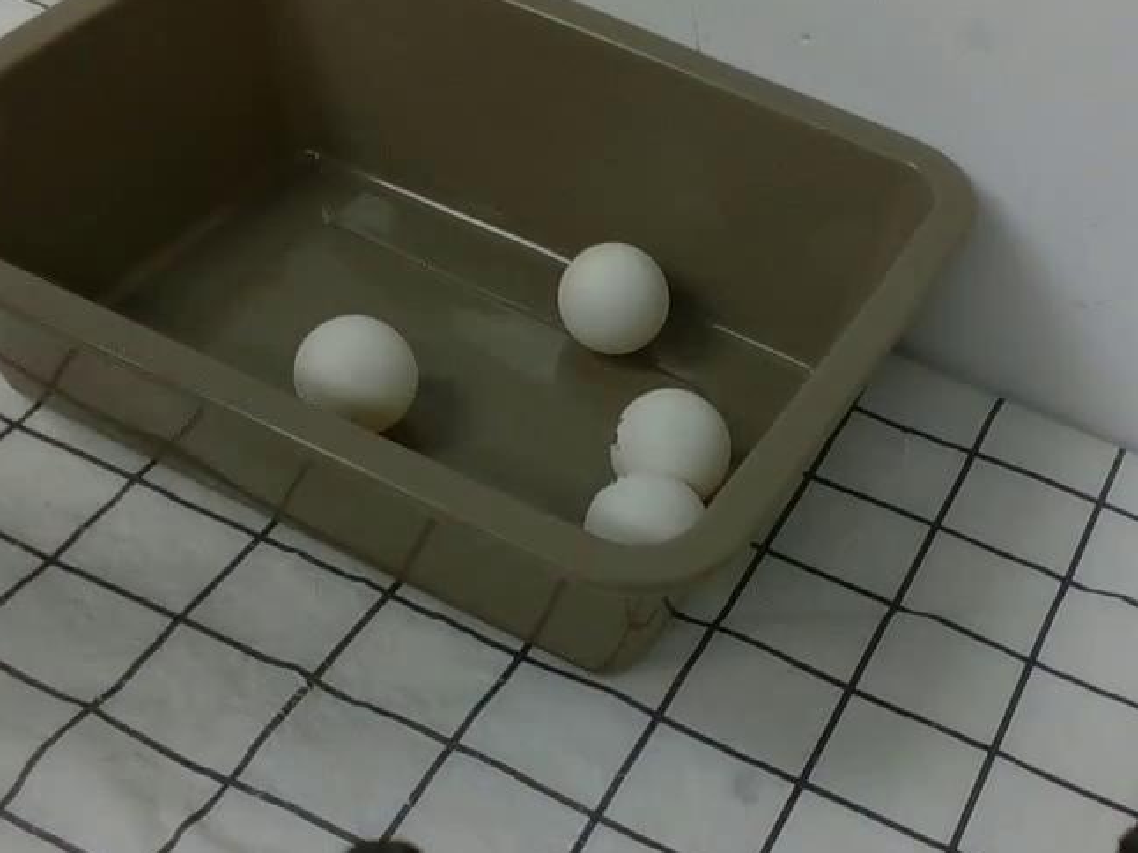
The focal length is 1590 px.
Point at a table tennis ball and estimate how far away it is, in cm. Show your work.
Pixel: (613, 302)
Edge pixels: (613, 244), (613, 355)
Span in pixels = 355 − 244 = 111 px
True span ≈ 3.9 cm
Depth = focal length × true span ÷ span in pixels = 1590 × 3.9 ÷ 111 = 55.9 cm
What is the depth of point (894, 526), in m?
0.549
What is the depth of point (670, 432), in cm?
51.2
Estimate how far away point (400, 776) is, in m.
0.460
